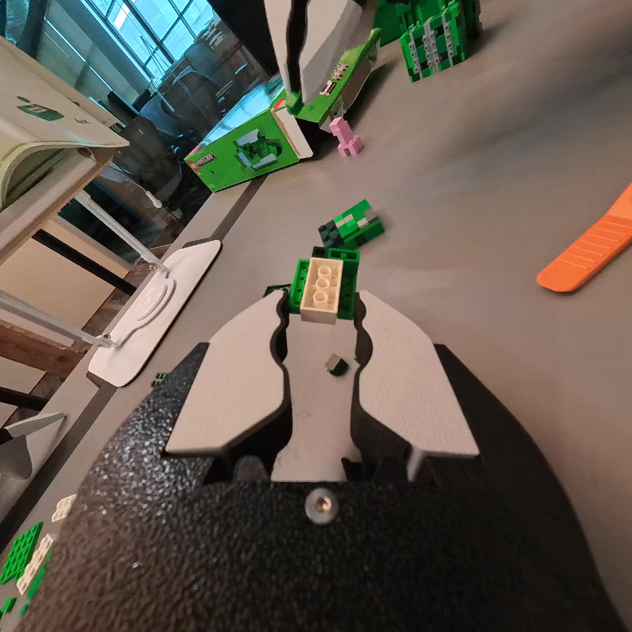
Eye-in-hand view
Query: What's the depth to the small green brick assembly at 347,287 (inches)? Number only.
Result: 5.4
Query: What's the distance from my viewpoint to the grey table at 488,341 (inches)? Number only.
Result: 5.4
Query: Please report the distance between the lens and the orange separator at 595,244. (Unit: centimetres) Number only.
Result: 12.8
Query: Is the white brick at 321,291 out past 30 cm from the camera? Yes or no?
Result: No
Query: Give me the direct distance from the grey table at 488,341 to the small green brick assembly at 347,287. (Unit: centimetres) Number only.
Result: 7.5
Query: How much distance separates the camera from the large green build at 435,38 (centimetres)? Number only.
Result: 30.5
